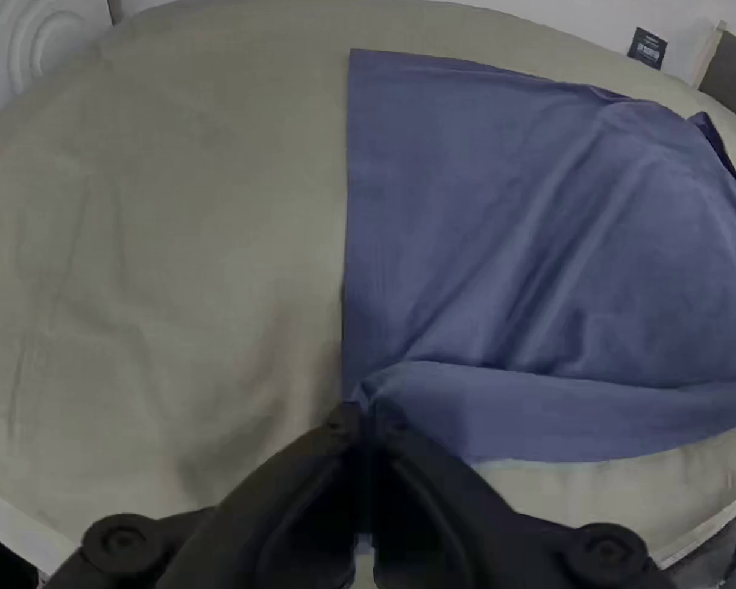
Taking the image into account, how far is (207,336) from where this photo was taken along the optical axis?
154 mm

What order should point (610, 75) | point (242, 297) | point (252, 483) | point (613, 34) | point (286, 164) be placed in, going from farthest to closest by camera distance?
point (613, 34) → point (610, 75) → point (286, 164) → point (242, 297) → point (252, 483)

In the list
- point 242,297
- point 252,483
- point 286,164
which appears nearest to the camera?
point 252,483

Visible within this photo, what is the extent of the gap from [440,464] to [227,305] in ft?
0.420

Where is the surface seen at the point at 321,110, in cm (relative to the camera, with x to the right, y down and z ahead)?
(-4.1, -15.9, 26.6)

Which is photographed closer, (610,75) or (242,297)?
(242,297)

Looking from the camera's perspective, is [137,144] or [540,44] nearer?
[137,144]

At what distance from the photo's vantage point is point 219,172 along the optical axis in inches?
8.51

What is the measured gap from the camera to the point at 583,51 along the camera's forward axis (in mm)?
567

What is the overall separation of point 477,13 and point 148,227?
36.76 inches

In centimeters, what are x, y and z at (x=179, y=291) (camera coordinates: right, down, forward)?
(-10.1, 0.0, 16.5)

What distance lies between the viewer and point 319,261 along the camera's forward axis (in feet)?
0.596

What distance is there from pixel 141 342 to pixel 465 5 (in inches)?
44.18

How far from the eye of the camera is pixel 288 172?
0.714 ft

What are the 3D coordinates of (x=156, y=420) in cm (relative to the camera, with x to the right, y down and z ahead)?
(-9.7, 6.0, 13.2)

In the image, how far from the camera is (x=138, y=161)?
0.222 meters

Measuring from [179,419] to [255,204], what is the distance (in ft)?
0.435

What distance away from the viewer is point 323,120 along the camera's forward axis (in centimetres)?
25.6

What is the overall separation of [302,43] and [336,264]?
38.1cm

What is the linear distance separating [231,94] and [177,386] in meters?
0.280

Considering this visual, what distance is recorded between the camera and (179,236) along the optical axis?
0.185 m

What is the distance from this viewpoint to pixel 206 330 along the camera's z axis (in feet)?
0.510

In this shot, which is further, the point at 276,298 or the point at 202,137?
the point at 202,137
